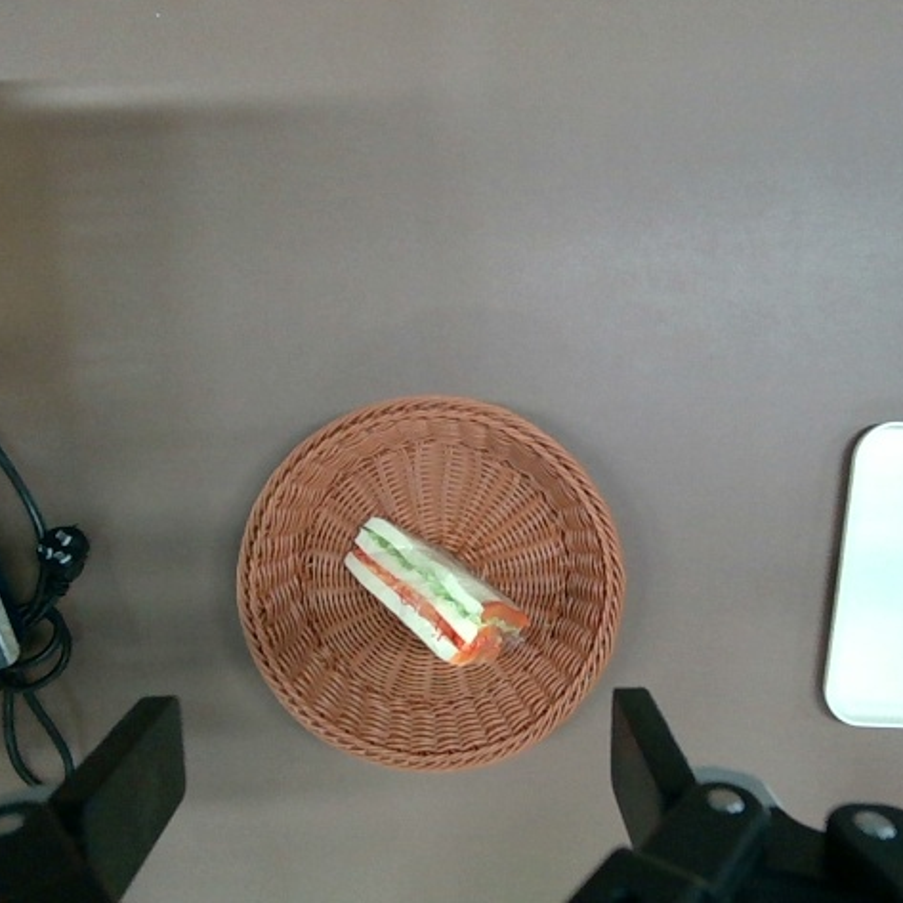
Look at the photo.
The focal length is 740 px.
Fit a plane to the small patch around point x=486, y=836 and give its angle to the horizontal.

0 degrees

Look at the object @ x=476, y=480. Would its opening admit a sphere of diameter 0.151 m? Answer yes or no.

Yes

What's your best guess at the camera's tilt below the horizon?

84 degrees

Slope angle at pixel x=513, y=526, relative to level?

1 degree

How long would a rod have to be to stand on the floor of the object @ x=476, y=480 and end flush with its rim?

0.042 m

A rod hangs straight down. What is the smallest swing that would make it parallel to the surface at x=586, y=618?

37 degrees

